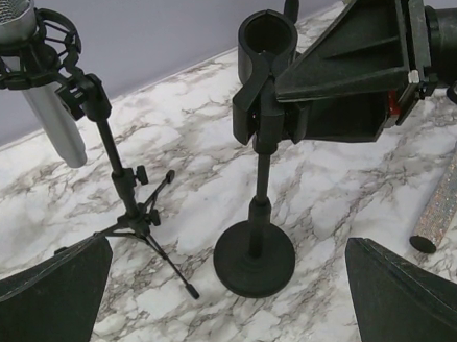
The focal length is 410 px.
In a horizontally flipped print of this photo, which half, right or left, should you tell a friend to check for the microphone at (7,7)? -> right
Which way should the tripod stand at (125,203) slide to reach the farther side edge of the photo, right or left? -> right
